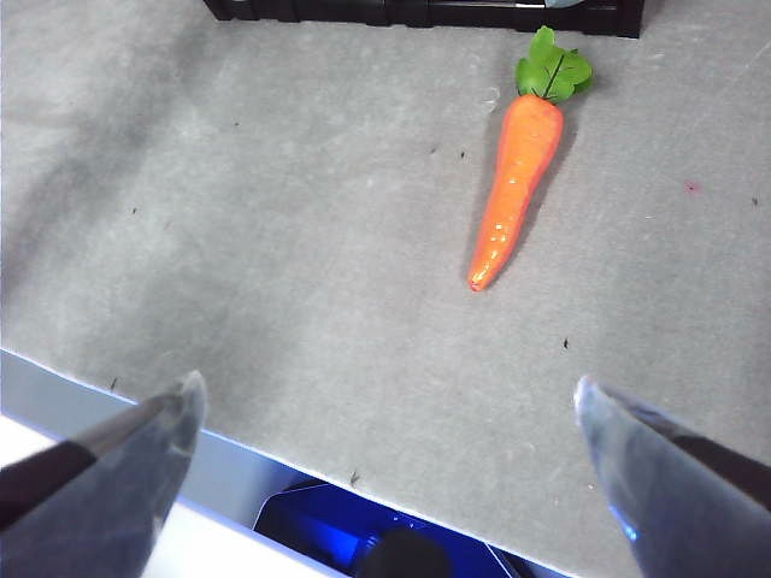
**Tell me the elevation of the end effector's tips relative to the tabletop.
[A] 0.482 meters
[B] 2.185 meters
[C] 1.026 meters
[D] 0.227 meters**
D

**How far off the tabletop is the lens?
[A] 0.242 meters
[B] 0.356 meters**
B

